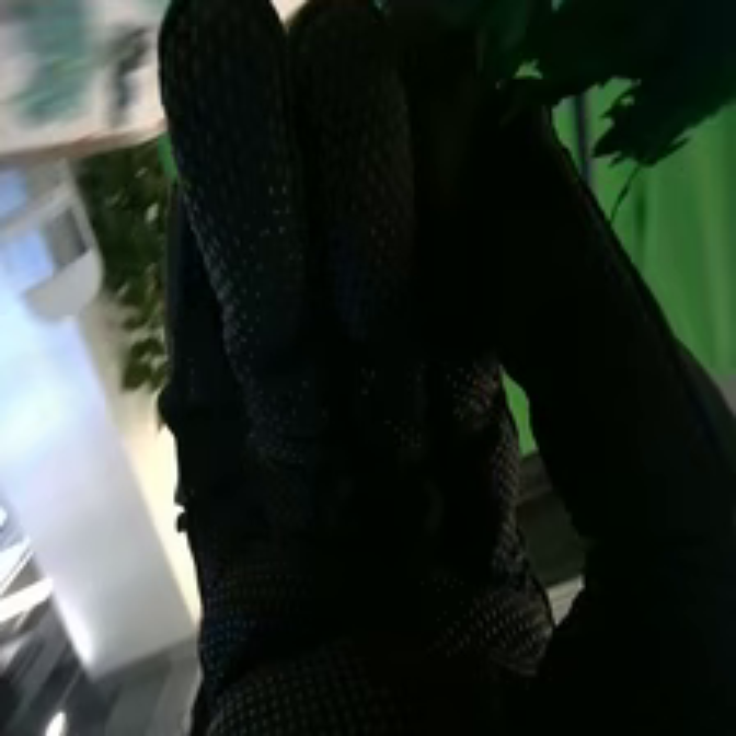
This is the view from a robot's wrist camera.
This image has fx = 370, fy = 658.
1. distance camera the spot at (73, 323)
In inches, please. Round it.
approx. 104in
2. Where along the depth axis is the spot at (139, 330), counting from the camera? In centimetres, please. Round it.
approx. 295cm
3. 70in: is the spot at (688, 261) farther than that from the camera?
no
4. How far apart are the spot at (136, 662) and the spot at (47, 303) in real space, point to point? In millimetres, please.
approx. 1876mm
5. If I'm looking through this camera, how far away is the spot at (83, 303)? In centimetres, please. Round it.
approx. 249cm
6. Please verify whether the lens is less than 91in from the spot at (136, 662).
no
